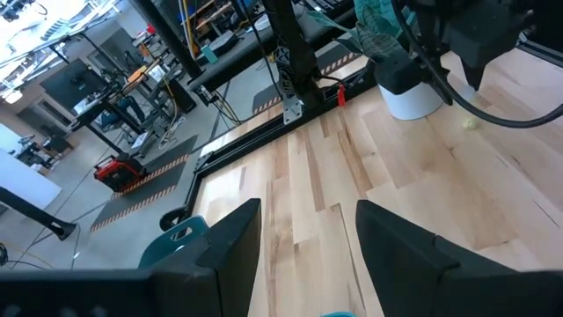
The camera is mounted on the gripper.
the white pot @ (413, 105) depth value = 46.9 cm
the white pot @ (413, 105) side relative to gripper (left/right) = Right
